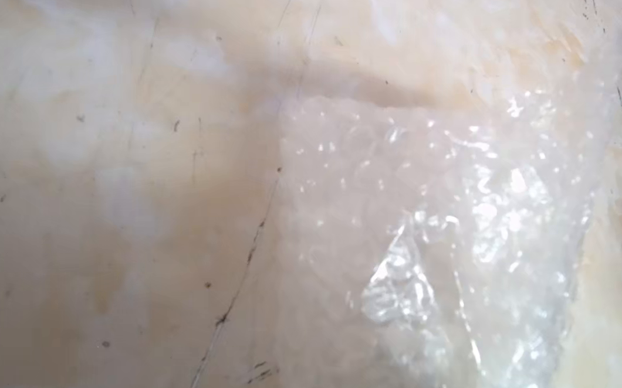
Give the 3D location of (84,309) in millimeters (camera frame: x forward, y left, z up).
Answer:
(120, 60, -30)

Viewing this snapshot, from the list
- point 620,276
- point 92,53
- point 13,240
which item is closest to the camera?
point 13,240

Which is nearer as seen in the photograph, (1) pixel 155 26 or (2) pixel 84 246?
(2) pixel 84 246

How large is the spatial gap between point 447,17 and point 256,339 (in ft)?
0.599

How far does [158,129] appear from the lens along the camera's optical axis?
0.465ft

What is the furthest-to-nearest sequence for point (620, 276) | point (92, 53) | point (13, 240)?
point (620, 276)
point (92, 53)
point (13, 240)

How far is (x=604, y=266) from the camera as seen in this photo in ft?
0.683

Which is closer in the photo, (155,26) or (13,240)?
(13,240)

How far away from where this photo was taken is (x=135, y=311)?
0.407 feet

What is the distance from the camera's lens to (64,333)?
4.62 inches

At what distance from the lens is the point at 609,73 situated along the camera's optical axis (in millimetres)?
271

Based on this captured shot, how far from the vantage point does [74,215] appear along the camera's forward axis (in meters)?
0.127

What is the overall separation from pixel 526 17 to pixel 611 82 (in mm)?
94

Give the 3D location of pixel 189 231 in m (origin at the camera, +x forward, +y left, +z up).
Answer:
(0.136, 0.037, -0.012)

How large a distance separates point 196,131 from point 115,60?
0.031m

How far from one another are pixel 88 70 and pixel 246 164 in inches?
2.08

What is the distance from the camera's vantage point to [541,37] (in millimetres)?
246

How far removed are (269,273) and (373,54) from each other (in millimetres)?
106

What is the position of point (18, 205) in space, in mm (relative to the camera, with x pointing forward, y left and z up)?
(123, 76, -4)

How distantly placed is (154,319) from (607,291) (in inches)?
9.25

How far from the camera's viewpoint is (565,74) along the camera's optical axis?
24.6cm

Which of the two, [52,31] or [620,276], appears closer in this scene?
[52,31]

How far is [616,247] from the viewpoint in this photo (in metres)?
0.217
